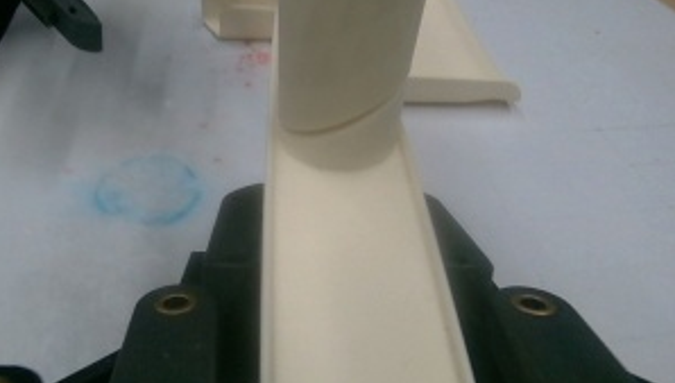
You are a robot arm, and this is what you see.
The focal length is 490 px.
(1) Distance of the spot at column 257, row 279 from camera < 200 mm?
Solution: Yes
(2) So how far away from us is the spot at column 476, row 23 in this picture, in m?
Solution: It's about 0.372 m away.
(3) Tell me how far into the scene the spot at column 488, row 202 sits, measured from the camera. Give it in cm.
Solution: About 23.3 cm.
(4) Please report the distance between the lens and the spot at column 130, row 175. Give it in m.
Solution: Looks like 0.221 m.
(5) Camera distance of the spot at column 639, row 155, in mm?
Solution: Maybe 273 mm.
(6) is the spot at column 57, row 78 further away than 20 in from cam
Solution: No
